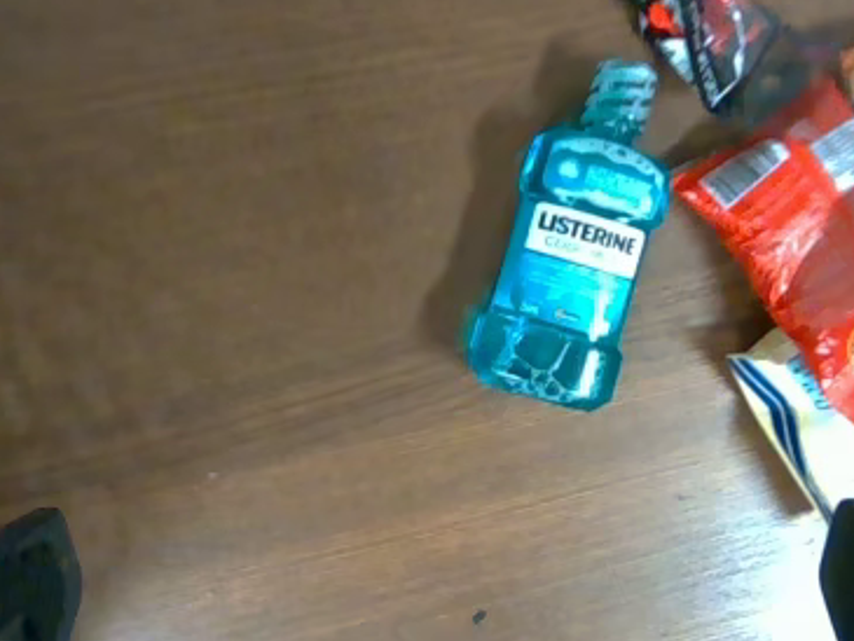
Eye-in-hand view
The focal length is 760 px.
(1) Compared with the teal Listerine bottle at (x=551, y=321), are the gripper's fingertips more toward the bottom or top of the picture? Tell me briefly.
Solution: The gripper's fingertips are nearer the bottom of the picture than the teal Listerine bottle at (x=551, y=321).
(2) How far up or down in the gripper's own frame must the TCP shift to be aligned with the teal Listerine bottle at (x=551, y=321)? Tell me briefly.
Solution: Move the gripper 0.114 m down.
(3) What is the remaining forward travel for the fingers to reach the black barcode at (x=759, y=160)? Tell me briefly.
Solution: Around 0.308 m to go.
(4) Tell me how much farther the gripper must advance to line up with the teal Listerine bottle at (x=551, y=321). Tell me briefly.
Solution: Something like 0.259 m.
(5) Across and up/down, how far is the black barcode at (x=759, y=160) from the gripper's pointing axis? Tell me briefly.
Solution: You'd move 0.157 m to the right and 0.046 m down.
